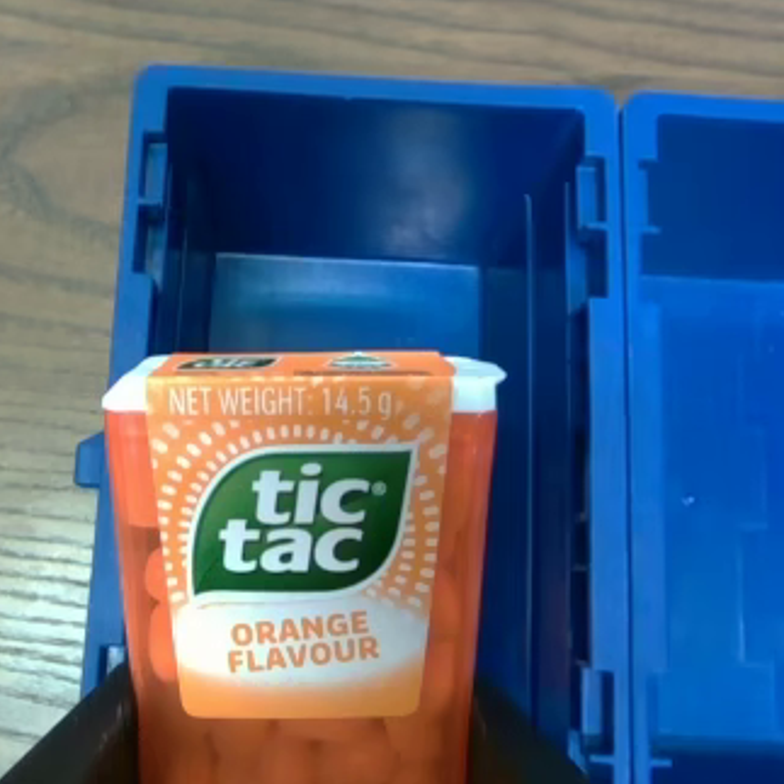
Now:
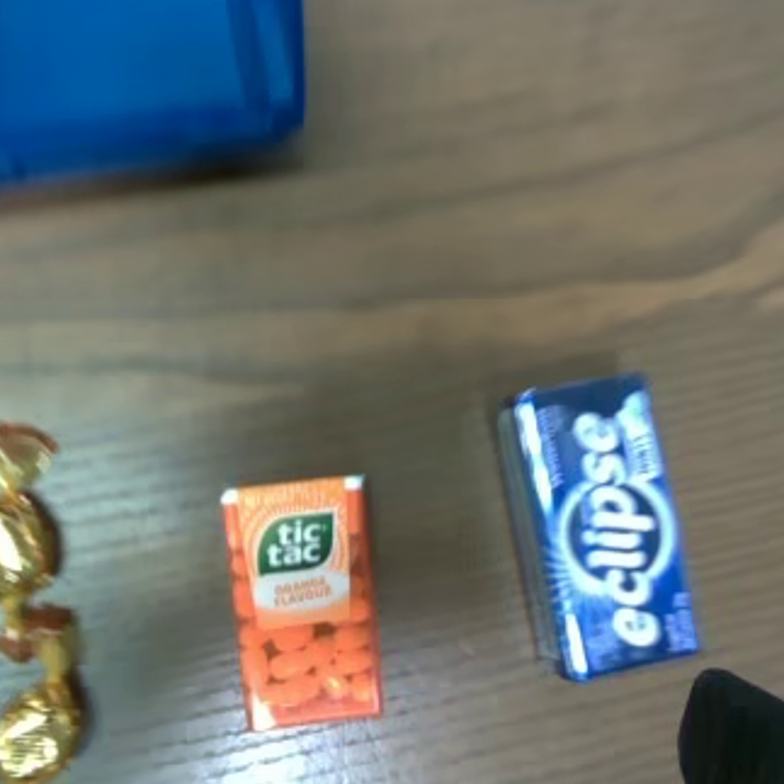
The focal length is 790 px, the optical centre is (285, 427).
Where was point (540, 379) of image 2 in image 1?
out of view
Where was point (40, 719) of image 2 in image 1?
out of view
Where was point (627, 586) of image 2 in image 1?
out of view
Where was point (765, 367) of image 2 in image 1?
out of view
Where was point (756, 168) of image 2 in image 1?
out of view
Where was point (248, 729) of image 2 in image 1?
out of view
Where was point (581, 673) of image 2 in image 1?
out of view
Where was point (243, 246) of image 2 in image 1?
out of view
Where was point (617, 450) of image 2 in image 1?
out of view
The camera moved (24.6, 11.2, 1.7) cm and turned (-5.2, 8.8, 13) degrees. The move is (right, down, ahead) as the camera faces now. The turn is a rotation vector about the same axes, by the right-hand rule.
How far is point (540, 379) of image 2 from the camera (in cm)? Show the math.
Same point in image 1: out of view, so can't triangulate
Depth ≈ 24.0 cm
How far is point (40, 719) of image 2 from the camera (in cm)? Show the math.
Same point in image 1: out of view, so can't triangulate
Depth ≈ 20.4 cm
